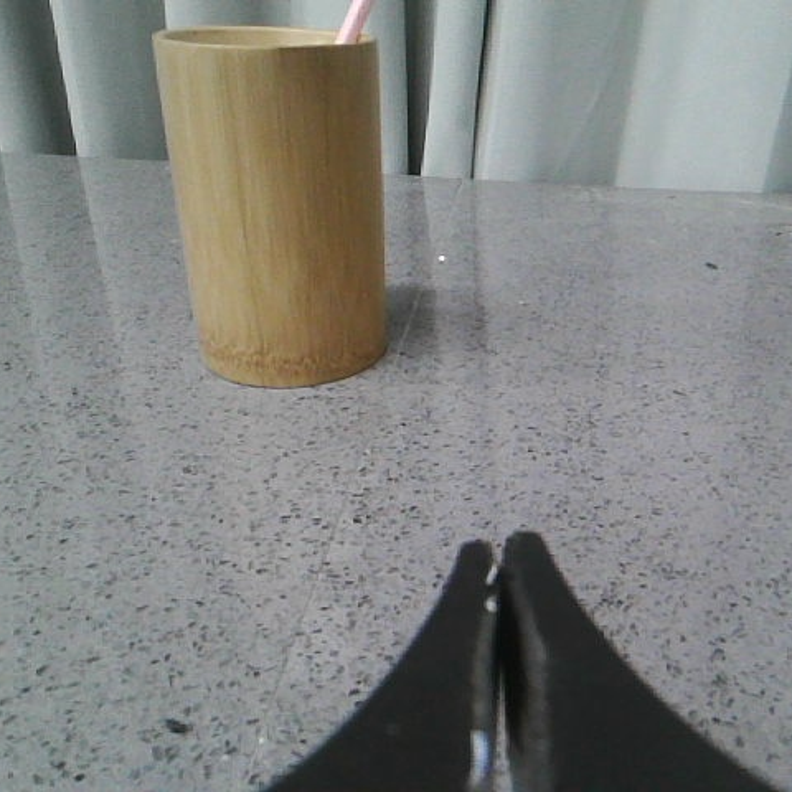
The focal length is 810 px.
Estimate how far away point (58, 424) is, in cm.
29.7
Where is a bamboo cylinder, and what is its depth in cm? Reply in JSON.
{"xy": [276, 200], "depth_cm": 29.3}
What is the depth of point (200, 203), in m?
0.299
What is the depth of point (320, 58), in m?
0.279
